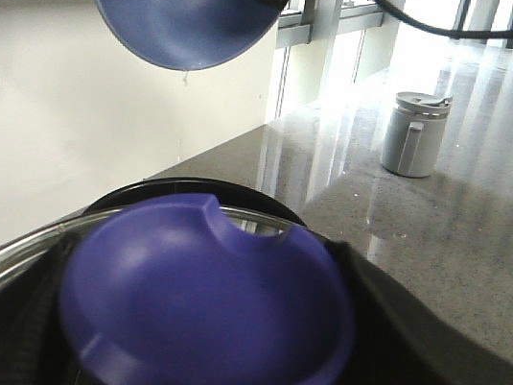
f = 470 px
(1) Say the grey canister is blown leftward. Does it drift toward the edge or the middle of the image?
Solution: the middle
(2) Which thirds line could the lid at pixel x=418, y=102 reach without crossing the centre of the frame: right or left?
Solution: right
